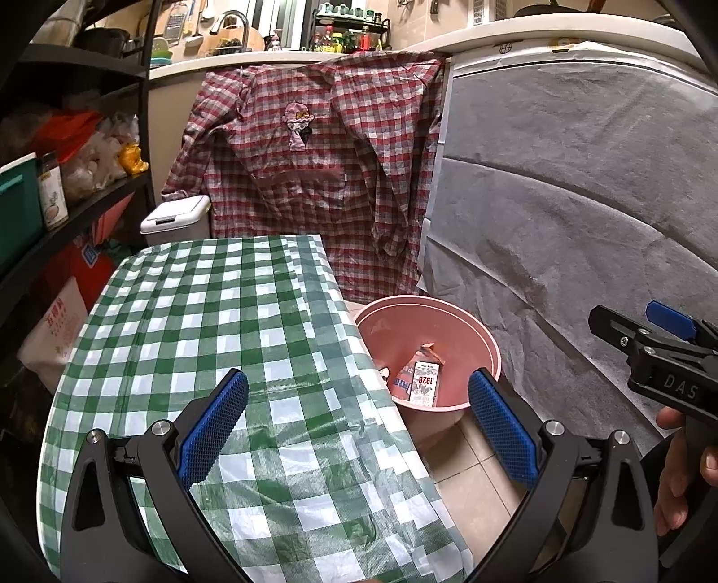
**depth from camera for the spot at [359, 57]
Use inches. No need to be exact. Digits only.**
21

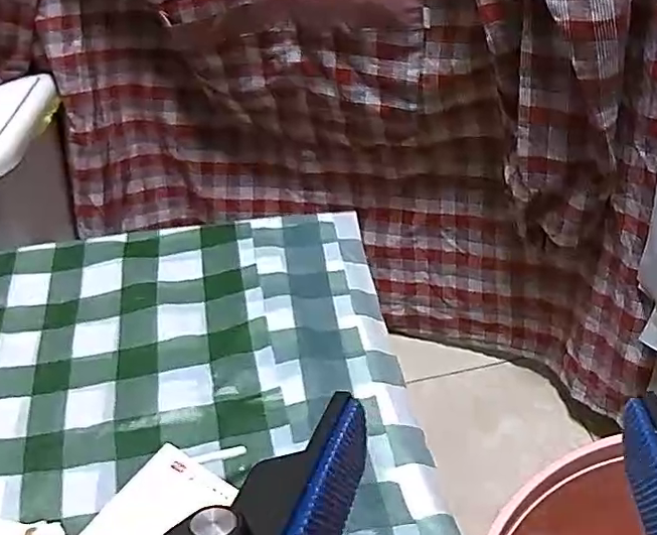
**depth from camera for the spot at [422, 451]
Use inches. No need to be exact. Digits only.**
12

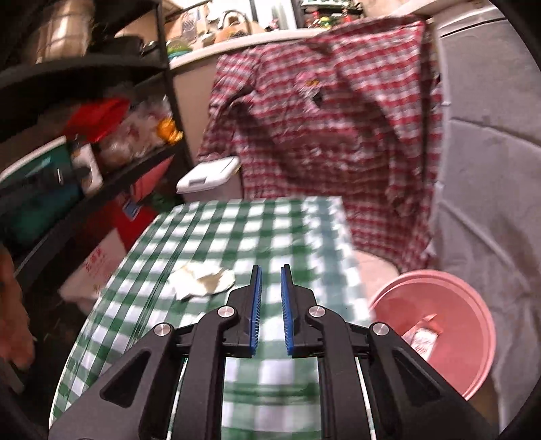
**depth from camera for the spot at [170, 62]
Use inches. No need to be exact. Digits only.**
24

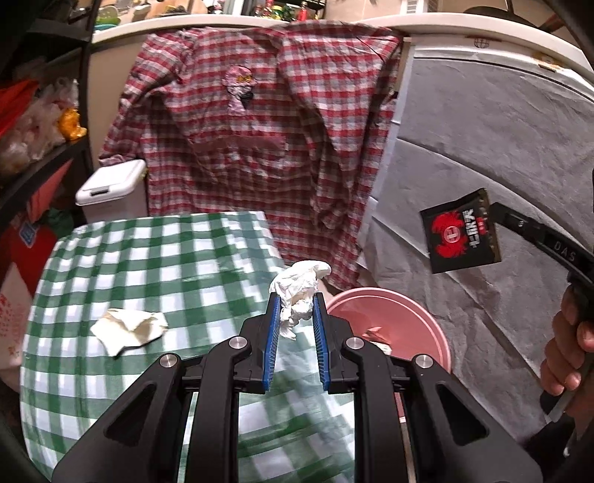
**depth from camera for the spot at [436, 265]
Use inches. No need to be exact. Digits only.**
8

